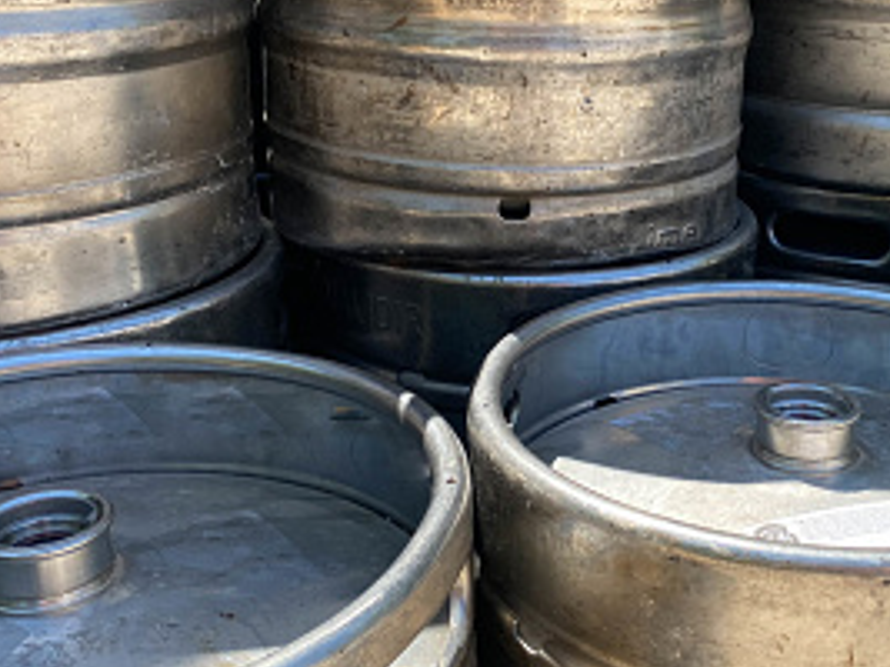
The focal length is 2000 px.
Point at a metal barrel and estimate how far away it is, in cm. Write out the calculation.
Location: (461, 308)
Edges: (291, 335), (751, 261)
Apparent span = sqrt((751 - 291)**2 + (335 - 261)**2) = 466 px
True span ~ 34.3 cm
Depth = focal length * true span / apparent span = 2000 * 34.3 / 466 = 147.2 cm
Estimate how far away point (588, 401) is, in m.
1.353
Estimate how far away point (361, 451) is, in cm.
119.4
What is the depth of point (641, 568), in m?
1.051
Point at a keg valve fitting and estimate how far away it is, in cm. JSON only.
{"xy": [45, 551], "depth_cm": 104.2}
